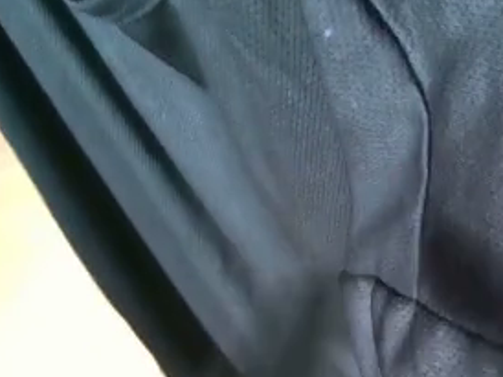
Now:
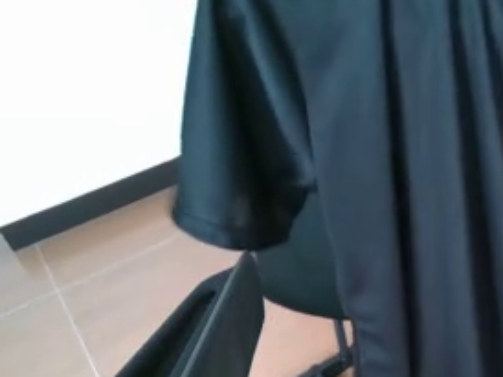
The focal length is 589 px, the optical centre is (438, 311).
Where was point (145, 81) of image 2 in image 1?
out of view
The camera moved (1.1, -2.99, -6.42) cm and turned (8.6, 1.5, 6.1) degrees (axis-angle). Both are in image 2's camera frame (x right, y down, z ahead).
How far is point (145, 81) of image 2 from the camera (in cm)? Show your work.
In image 1: out of view, so can't triangulate
Estimated depth ≈ 175.3 cm
